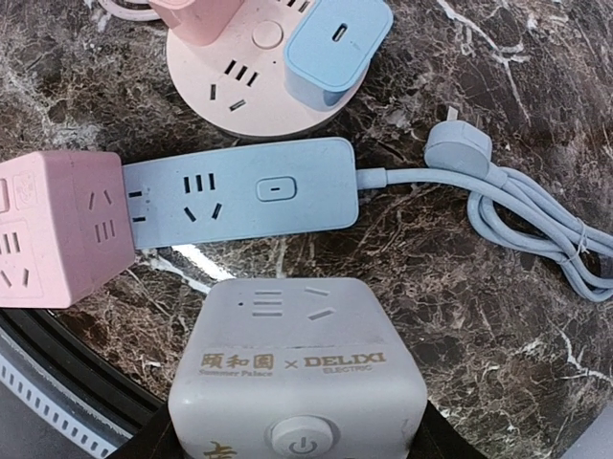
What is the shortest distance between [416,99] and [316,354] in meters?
0.157

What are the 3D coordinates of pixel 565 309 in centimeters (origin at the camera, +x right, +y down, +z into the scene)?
(21.8, 6.4, 20.0)

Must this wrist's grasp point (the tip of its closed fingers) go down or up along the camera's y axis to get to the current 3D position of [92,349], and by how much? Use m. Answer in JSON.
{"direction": "down", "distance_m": 0.035}

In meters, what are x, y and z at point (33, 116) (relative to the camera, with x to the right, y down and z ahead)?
(-0.180, -0.078, 0.164)

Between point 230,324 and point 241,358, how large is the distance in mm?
14

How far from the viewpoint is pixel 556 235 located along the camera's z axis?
153 millimetres

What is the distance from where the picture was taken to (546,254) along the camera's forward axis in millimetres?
169

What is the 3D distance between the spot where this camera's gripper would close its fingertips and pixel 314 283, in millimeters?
37

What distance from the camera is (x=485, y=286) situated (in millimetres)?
193

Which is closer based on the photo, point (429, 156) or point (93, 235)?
point (93, 235)

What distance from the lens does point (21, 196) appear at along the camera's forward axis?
0.090 m

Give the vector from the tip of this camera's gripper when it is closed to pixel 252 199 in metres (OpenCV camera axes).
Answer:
(-0.021, -0.066, 0.058)

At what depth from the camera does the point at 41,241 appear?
0.306 feet

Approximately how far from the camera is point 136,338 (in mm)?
194

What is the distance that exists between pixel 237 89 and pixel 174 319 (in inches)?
5.54

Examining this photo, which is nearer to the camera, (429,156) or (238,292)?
(238,292)

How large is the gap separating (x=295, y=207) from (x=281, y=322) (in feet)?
0.257

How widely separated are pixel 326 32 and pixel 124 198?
0.118 meters

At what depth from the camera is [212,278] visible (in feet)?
0.614

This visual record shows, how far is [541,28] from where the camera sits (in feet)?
0.520

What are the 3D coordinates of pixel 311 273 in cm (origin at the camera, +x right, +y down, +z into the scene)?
(0.8, 2.5, 18.8)

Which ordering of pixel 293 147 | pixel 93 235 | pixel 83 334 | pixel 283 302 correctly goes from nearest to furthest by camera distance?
1. pixel 283 302
2. pixel 93 235
3. pixel 293 147
4. pixel 83 334

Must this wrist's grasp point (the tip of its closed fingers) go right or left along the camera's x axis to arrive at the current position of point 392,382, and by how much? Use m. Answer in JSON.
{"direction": "right", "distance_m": 0.019}

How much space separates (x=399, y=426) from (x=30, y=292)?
0.134 metres

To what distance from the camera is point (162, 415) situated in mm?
73

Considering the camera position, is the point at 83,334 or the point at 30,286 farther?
the point at 83,334

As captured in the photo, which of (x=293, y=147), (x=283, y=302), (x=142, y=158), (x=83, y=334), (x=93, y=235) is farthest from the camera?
(x=83, y=334)
